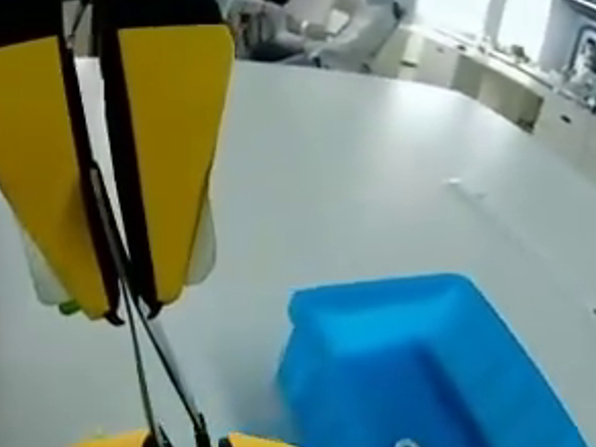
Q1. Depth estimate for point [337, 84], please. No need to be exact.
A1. about 782 millimeters

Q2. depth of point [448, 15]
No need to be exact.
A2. about 4352 millimeters

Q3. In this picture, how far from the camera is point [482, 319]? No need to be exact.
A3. about 229 millimeters

